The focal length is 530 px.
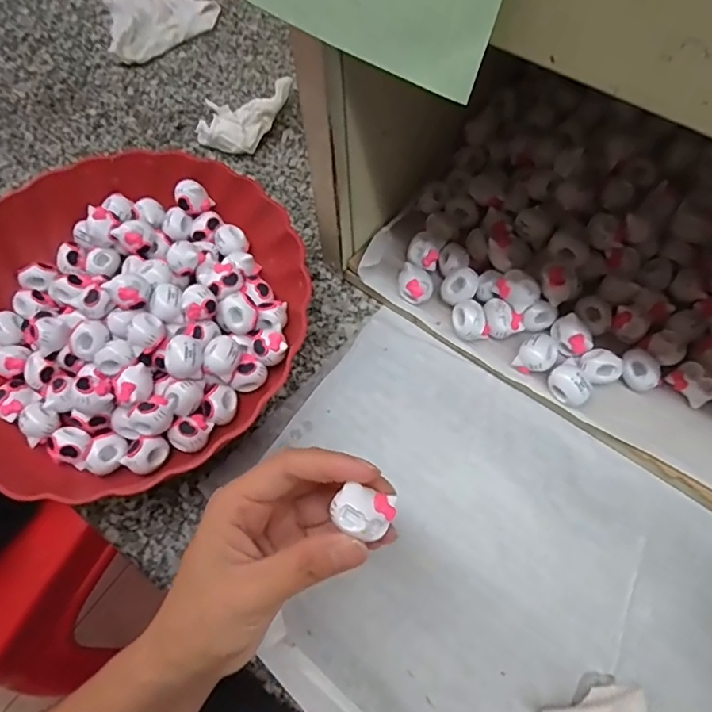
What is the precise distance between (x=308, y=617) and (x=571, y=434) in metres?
0.19

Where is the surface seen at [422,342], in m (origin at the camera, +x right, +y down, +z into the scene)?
(0.046, -0.010, 0.369)

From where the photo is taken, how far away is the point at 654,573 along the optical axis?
296 millimetres

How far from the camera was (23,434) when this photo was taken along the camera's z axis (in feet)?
1.09

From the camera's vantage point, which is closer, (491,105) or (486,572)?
(486,572)

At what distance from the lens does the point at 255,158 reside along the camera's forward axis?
454mm

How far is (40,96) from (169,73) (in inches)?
4.96

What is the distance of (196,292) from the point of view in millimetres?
337

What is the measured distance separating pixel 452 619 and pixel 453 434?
0.346 feet

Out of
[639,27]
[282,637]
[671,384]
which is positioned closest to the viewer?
[639,27]

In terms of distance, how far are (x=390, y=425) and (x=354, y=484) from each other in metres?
0.12

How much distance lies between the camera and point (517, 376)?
338mm

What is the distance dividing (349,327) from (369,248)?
0.186ft

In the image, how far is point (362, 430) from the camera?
0.34m

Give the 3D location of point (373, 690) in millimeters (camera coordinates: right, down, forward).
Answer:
(9, 176, 280)

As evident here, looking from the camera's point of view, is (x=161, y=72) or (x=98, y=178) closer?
(x=98, y=178)

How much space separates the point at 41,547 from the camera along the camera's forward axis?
0.57 m

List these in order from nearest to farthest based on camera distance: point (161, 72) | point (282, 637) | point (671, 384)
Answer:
1. point (282, 637)
2. point (671, 384)
3. point (161, 72)

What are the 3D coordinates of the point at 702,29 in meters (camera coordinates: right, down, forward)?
(0.088, -0.083, 0.135)

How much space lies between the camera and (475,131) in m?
0.39

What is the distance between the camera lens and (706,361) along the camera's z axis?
1.059ft

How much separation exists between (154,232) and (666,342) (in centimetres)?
35.0

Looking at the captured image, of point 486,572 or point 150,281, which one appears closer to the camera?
point 486,572
